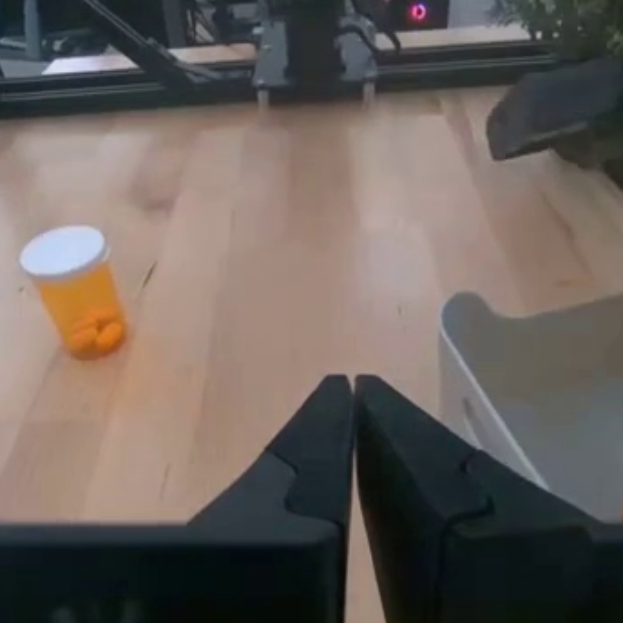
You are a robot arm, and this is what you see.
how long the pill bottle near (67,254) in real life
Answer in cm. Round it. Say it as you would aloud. Eight centimetres.
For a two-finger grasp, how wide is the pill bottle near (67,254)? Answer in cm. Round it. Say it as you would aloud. Four centimetres.
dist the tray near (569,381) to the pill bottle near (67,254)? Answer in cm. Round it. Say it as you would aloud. Twenty-seven centimetres.
